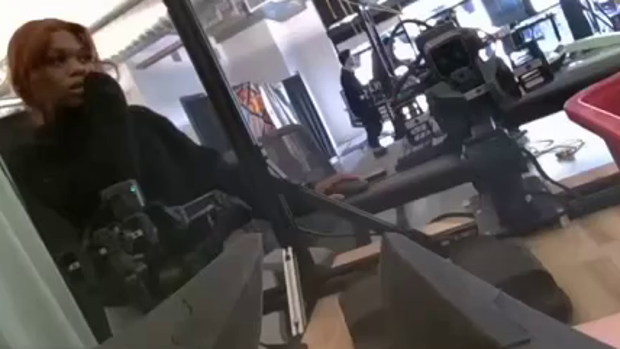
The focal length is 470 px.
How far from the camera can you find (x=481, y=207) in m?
0.83

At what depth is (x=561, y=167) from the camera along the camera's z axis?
89.1 centimetres

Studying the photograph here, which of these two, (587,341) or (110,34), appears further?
(110,34)

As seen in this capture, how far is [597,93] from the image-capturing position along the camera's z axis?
529 mm

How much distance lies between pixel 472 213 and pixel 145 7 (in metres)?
4.70

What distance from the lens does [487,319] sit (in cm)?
6.8

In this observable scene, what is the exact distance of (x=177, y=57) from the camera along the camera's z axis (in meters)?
5.34

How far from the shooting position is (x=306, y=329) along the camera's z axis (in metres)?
0.75

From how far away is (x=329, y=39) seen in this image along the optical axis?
207.11 inches

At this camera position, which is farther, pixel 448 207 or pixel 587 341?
pixel 448 207

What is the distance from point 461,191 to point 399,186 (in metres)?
0.14

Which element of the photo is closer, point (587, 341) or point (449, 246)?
point (587, 341)

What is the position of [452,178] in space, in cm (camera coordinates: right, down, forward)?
(31.9, 1.0, 107.7)

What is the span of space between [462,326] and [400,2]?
5407 millimetres

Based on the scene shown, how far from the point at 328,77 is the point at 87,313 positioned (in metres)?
3.76

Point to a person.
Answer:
(77,122)

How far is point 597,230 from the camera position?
0.66 m

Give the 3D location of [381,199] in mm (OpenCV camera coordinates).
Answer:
(168, 58, 1124)
